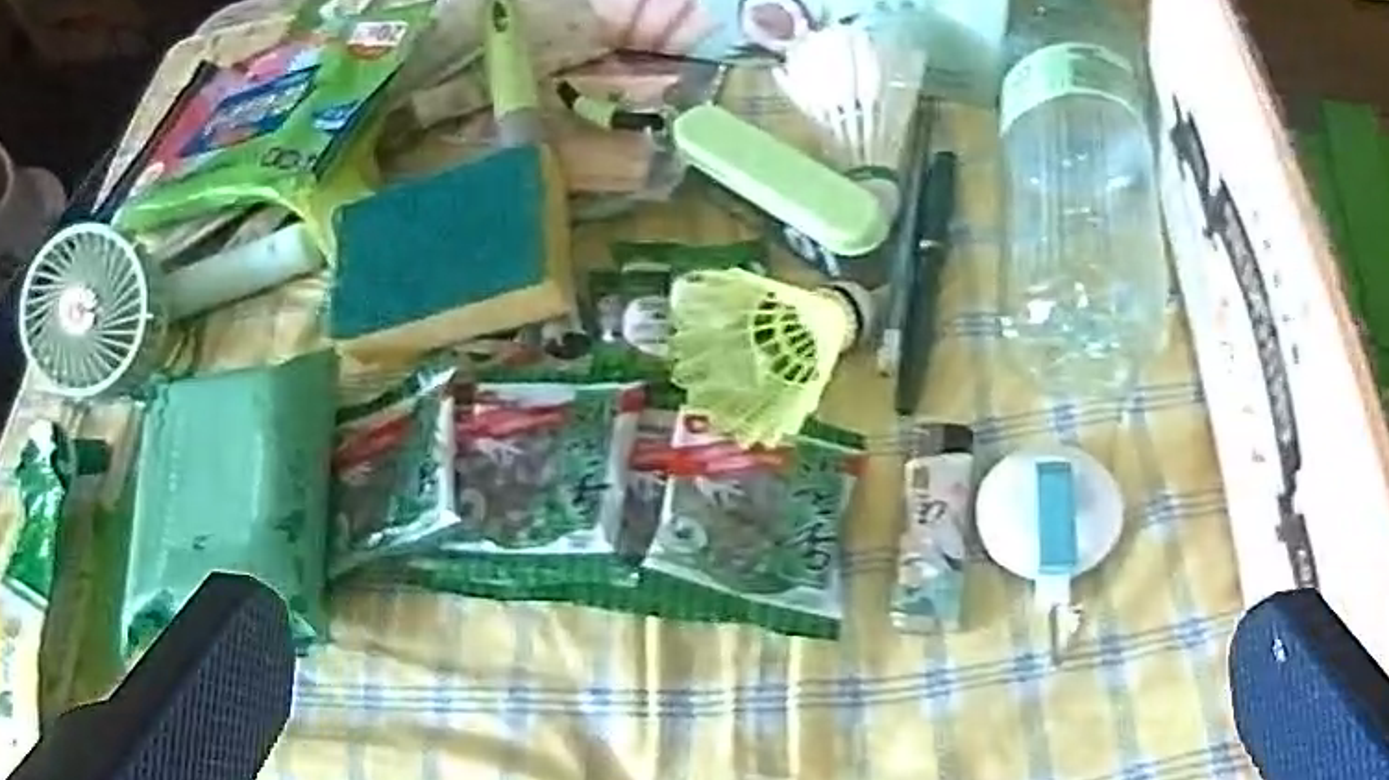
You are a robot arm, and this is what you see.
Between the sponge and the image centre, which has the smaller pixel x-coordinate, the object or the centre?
the object

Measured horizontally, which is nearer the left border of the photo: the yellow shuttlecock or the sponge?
the sponge

